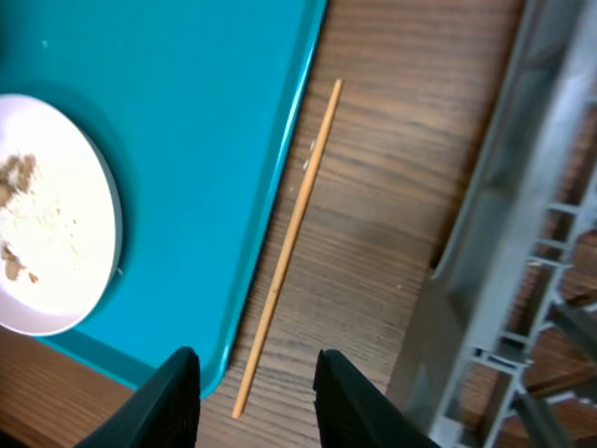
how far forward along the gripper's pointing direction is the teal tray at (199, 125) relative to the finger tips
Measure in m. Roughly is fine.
Approx. 0.20 m.
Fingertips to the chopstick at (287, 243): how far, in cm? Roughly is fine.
That's about 17 cm.
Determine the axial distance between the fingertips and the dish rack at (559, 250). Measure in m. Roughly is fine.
Something like 0.10 m.
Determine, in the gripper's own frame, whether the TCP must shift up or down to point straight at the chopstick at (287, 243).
The gripper should go down.
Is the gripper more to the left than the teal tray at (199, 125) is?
no
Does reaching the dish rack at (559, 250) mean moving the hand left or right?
For the dish rack at (559, 250), it's right.
